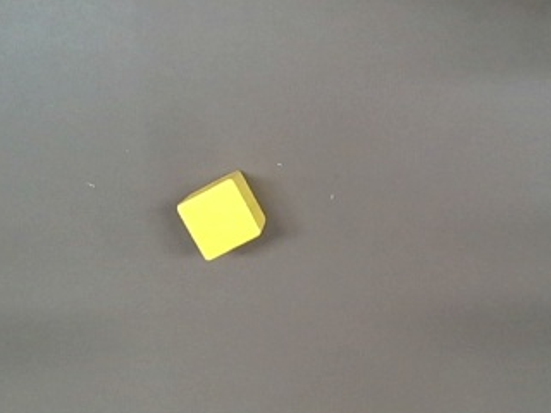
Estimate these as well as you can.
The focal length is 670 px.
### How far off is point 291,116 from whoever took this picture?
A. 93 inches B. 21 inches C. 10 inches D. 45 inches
B

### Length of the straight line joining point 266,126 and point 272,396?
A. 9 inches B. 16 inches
A

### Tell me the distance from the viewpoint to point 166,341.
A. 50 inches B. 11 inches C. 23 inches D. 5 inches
C

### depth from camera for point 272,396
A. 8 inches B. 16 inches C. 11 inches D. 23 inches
D

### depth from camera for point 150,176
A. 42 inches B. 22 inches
B

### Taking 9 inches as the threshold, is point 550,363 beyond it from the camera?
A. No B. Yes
B

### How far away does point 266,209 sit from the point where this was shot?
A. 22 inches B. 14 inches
A

